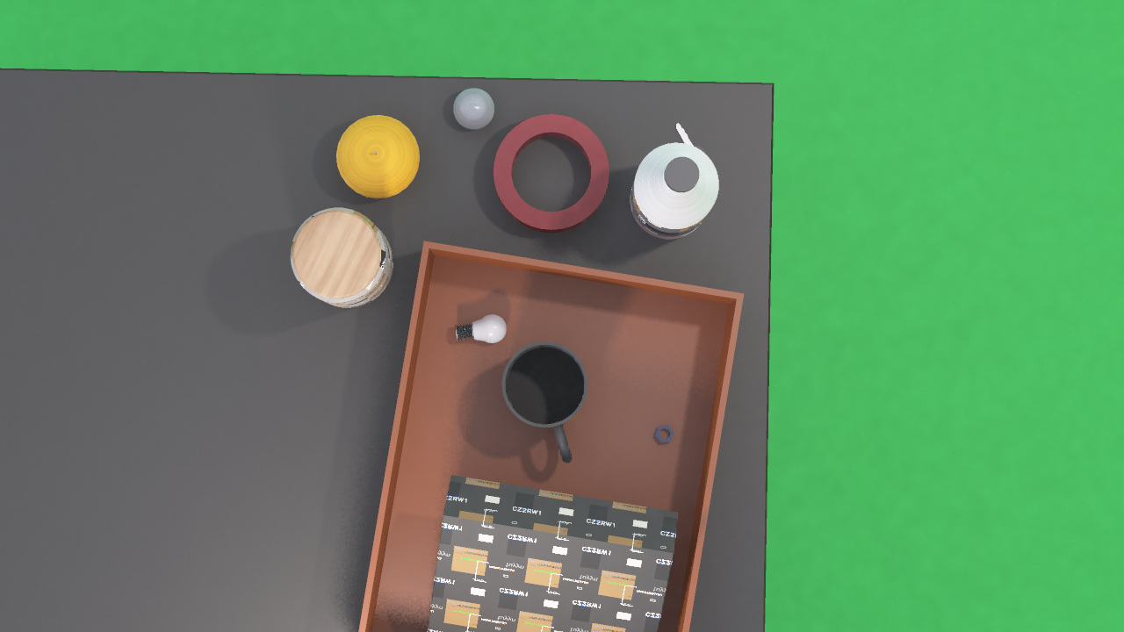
The surface at (x=628, y=483) closer than 6 m to the lens? (yes/no)

yes

What's the distance between the mug at (x=545, y=388) and the surface at (x=447, y=470), in meters?

Best guess: 0.12 m.

what is distance between the jar at (x=342, y=257) and the surface at (x=628, y=483)
In meters, please.

Estimated: 0.37 m.

In this picture, how far from the camera is the surface at (x=480, y=543), in meters?

It's roughly 2.67 m from the lens.

distance from the surface at (x=504, y=373) to the ball at (x=473, y=109), in meters?

They're about 0.26 m apart.

Range to the ball at (x=473, y=109), in meters?

About 2.78 m from the camera.

Compute the norm of the vector from the surface at (x=480, y=543) to the surface at (x=452, y=455). In meters, please.

Best guess: 0.16 m.

Depth of the mug at (x=545, y=388) from the viewer, in meters?

It's about 2.81 m away.

